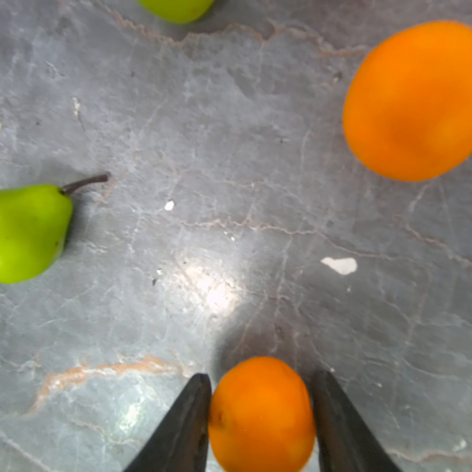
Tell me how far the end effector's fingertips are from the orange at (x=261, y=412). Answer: ~2.2 centimetres.
